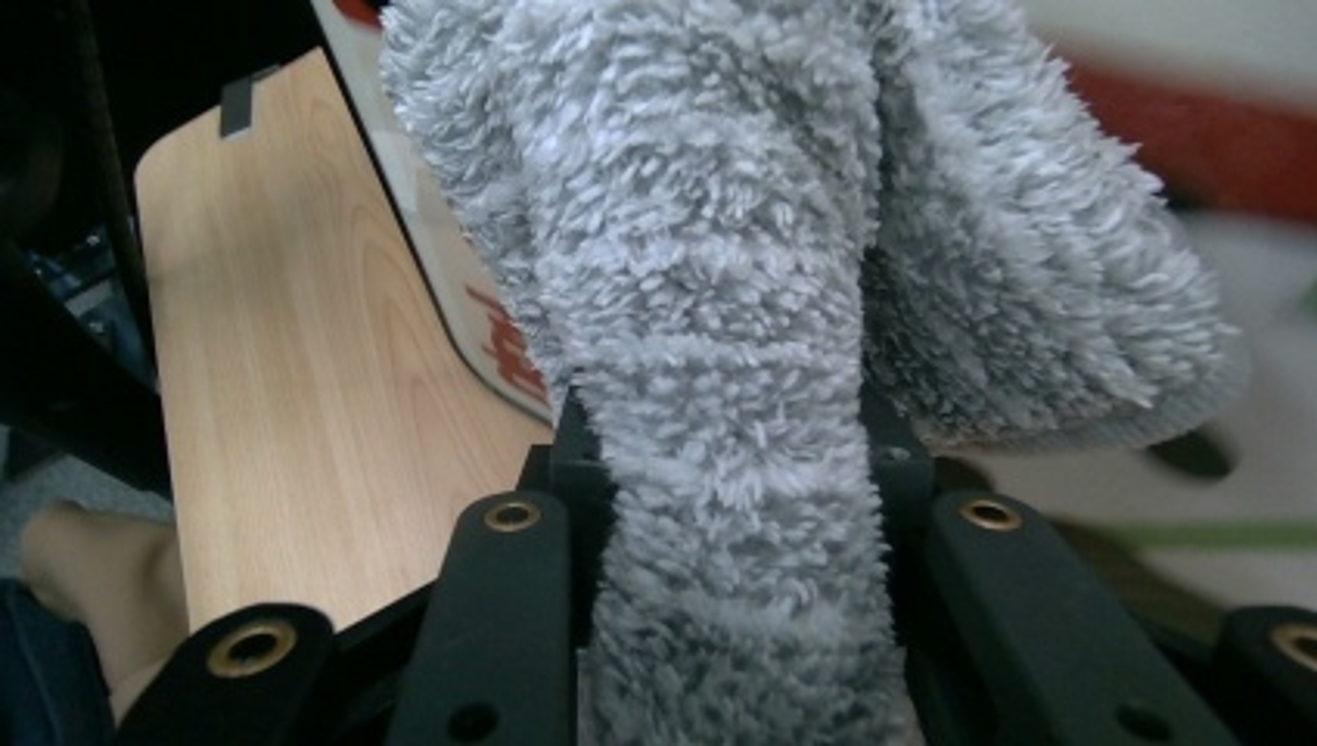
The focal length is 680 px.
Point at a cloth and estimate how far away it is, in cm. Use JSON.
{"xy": [731, 467], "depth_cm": 6.9}
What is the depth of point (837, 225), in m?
0.073
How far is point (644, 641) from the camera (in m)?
0.072
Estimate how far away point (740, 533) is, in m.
0.068
